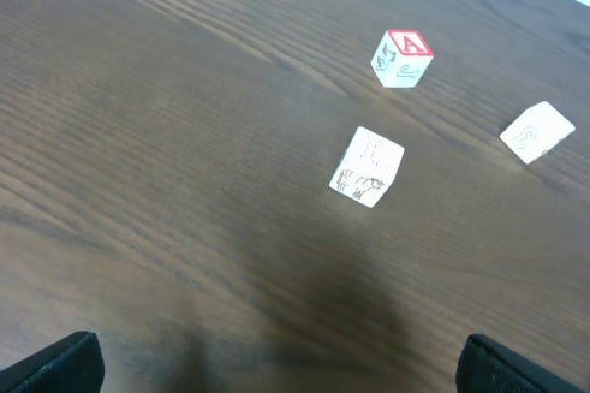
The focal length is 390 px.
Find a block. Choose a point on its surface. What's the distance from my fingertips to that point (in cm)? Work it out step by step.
Where the fingertips would meet: at (273, 355), depth ≈ 9.5 cm
Block: at (365, 173), depth ≈ 21.9 cm
Ahead = object depth - fingertip depth = 21.9 - 9.5 = 12.4 cm
Right of the fingertips ≈ 5.1 cm
Down from the fingertips ≈ -5.8 cm
Straight-line distance = sqrt(ahead^2 + right^2 + down^2) = sqrt(12.4^2 + 5.1^2 + (-5.8)^2) = 14.6 cm
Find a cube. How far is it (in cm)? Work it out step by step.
Pixel: (540, 127)
Edge pixels: (520, 115), (552, 147)
Size in pixels = sqrt((552 - 520)^2 + (147 - 115)^2) = 45 px
True size ≈ 3.2 cm
Distance from the camera = focal length * true size / size in pixels = 390 * 3.2 / 45 = 27.7 cm
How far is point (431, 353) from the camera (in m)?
0.202
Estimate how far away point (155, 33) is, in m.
0.279
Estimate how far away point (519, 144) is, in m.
0.295
